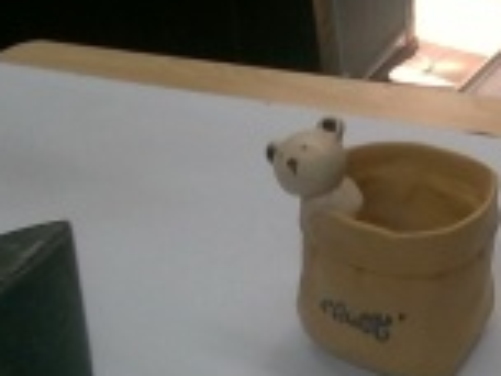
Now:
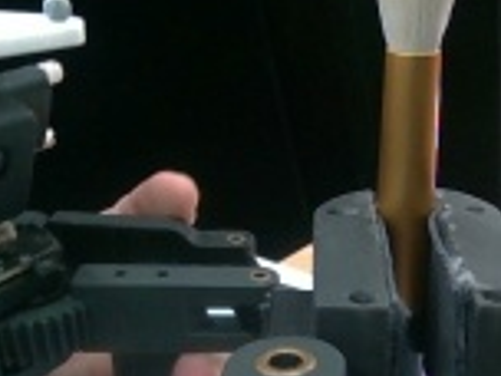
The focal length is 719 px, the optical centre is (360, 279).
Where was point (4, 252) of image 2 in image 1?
out of view
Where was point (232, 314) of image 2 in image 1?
out of view
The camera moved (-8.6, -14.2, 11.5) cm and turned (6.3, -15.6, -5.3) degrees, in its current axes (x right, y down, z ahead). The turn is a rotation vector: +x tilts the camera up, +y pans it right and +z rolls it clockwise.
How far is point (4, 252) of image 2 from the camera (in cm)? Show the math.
Same point in image 1: out of view, so can't triangulate
Depth by eye ≈ 17.3 cm
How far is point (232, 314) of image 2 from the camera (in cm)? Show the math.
Same point in image 1: out of view, so can't triangulate
Depth by eye ≈ 17.0 cm
